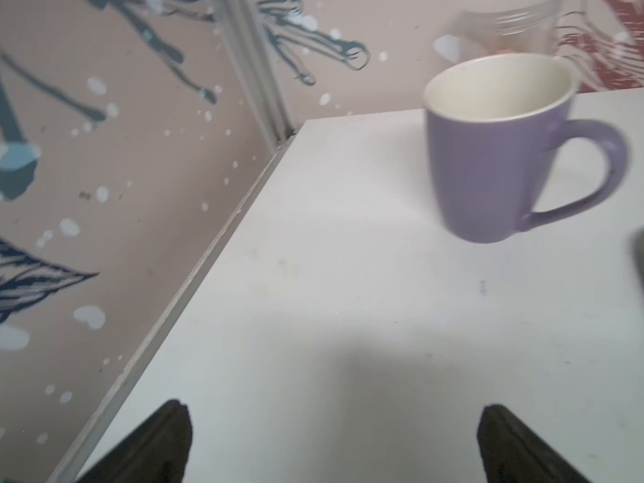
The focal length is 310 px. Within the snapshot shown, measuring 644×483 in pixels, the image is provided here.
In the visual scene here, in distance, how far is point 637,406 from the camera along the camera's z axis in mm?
144

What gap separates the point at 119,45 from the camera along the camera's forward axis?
302 millimetres

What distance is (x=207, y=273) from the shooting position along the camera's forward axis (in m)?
0.311

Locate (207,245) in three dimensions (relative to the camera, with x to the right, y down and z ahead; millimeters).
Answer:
(-145, 4, 406)

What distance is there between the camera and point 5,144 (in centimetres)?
23.7

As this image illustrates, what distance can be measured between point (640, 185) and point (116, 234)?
448mm

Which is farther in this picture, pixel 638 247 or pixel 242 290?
pixel 242 290

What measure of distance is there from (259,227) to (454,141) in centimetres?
21.4

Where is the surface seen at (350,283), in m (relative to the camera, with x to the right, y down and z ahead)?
(0.024, 0.032, 0.248)

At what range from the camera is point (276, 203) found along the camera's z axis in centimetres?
35.1

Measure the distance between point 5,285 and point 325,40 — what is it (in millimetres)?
405

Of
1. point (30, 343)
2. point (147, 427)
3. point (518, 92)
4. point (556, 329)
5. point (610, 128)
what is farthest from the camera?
point (30, 343)

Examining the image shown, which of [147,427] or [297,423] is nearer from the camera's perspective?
[147,427]

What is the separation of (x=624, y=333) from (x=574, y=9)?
1.053ft

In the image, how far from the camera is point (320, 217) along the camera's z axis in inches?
12.31

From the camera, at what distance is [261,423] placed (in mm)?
199

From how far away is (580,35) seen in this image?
0.317 metres

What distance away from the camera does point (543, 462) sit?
6.8 cm

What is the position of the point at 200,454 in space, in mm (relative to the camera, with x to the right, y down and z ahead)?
(-75, 124, 198)

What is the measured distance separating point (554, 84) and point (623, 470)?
0.619 ft

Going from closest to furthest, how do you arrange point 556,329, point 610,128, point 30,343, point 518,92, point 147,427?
point 147,427 → point 610,128 → point 556,329 → point 518,92 → point 30,343

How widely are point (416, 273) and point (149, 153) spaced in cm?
28.9

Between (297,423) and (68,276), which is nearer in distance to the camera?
(297,423)
